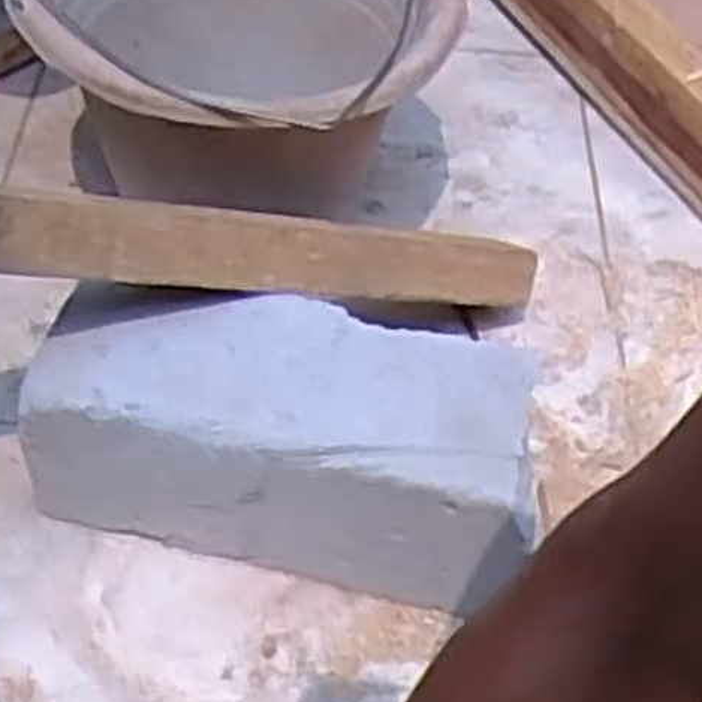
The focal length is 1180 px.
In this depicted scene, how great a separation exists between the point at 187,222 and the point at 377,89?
0.130 m

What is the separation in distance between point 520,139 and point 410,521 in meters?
0.411

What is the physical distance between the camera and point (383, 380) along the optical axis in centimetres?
55.9

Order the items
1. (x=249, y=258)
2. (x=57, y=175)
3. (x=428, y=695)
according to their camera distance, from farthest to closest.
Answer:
(x=57, y=175)
(x=249, y=258)
(x=428, y=695)

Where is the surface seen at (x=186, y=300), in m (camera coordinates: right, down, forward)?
(-0.081, -0.025, 0.578)

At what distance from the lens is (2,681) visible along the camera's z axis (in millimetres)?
550

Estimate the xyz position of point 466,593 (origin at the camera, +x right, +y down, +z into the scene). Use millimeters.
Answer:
(56, 118, 570)

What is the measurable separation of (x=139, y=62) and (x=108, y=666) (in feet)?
1.366

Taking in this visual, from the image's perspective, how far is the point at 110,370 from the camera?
55.2 cm

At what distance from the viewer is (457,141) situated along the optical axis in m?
0.851

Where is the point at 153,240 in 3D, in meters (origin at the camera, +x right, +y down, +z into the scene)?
(-0.091, -0.051, 0.544)

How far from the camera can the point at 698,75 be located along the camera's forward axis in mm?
785

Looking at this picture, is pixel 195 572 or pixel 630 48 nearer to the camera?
pixel 195 572

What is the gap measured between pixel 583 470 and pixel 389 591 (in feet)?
0.456

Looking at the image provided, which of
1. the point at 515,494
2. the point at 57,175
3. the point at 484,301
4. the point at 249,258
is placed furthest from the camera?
the point at 57,175

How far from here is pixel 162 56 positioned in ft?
2.602

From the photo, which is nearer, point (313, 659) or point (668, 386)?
point (313, 659)

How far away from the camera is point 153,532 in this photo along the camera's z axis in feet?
1.960

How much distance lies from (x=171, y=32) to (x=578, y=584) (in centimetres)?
56.8

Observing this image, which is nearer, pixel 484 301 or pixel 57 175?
pixel 484 301

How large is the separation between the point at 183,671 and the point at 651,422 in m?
0.305

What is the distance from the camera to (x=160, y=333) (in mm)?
571

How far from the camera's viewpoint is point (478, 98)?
2.944 feet
